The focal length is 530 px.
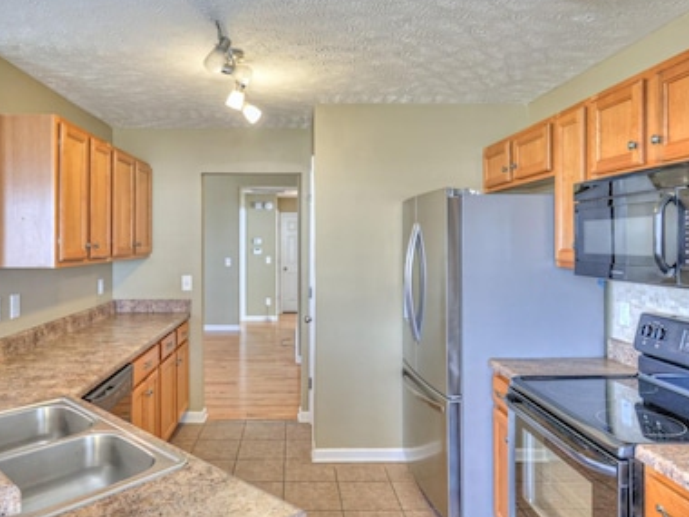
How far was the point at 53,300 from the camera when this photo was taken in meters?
3.10

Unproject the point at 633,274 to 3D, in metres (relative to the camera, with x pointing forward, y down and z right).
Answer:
(2.00, 0.06, 1.03)

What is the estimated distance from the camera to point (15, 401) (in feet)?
6.09

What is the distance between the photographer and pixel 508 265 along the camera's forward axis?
2692 mm

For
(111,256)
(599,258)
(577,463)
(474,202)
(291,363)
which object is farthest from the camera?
(291,363)

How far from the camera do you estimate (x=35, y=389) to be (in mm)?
2018

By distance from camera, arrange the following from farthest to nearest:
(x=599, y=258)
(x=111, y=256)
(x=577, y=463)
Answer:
(x=111, y=256) → (x=599, y=258) → (x=577, y=463)

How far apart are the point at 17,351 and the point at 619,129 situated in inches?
119

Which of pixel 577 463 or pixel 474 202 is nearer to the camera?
pixel 577 463

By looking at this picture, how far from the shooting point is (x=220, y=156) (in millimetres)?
4056

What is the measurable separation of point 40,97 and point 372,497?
2.96 m

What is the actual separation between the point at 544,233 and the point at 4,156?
2644mm

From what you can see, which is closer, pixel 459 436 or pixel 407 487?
pixel 459 436

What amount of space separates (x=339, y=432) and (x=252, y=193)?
5932mm

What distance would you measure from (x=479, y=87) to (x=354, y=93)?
2.40 feet

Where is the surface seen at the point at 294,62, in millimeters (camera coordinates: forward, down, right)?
(2582, -979, -256)

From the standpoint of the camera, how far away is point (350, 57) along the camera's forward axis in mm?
2531

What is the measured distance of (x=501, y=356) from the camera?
8.88 feet

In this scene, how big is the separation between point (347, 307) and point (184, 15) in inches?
81.1

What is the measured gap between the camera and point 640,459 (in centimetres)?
159

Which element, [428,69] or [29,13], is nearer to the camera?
[29,13]

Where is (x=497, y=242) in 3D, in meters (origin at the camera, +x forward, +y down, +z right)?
(2.68, -0.08, 0.75)

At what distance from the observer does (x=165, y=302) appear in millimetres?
4056
